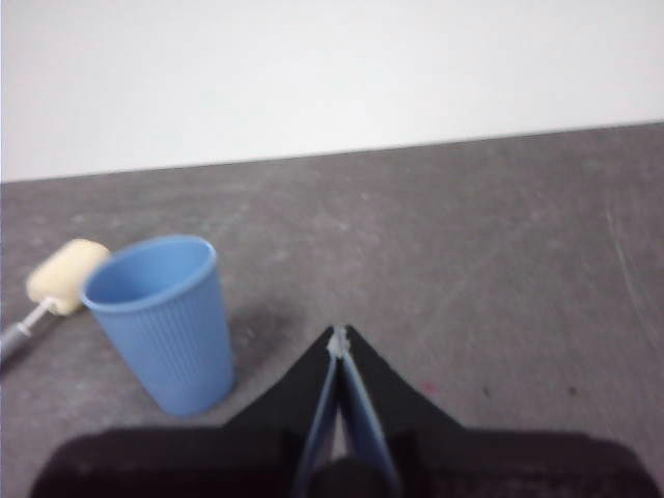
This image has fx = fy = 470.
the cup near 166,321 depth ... 28 cm
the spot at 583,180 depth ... 54 cm
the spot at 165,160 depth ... 81 cm
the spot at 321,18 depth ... 66 cm
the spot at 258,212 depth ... 60 cm
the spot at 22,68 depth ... 75 cm
